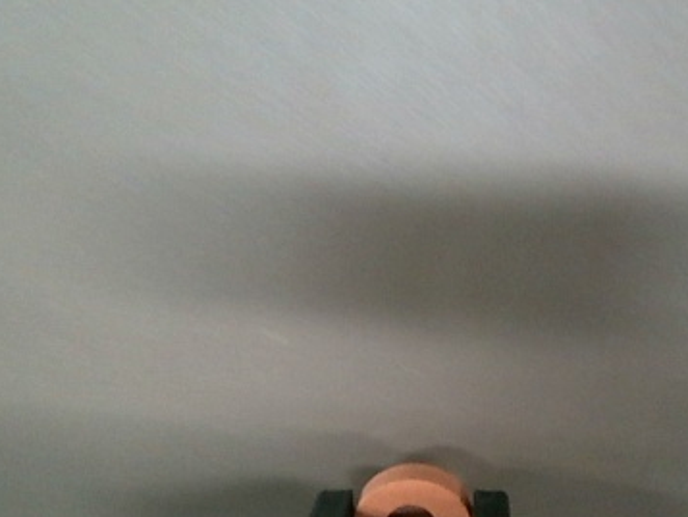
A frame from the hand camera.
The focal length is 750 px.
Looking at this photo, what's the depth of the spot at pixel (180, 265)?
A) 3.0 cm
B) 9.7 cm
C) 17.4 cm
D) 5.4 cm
C
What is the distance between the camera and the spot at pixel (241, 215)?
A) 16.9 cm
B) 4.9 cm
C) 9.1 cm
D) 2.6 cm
A
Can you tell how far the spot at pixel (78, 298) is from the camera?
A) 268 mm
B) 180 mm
B
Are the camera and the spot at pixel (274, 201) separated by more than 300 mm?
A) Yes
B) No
B
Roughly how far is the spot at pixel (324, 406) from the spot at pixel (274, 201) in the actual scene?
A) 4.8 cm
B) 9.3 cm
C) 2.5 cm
A
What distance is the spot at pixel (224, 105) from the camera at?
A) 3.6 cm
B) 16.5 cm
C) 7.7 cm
B
